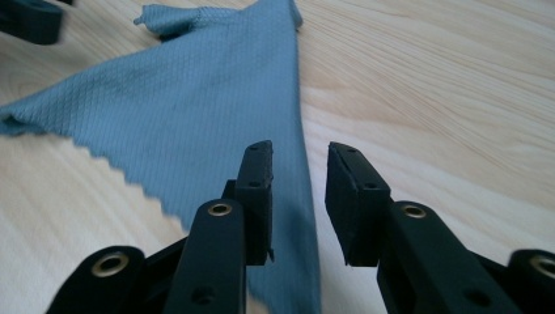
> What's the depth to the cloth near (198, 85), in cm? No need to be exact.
Roughly 17 centimetres from the viewpoint.
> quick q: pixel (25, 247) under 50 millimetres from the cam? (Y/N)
N.
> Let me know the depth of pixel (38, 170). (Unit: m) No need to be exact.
0.15 metres or so.
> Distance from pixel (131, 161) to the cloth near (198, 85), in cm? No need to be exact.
6 centimetres
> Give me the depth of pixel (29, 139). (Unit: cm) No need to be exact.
16 centimetres from the camera.
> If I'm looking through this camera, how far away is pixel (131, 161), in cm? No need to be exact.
Looks like 15 centimetres.
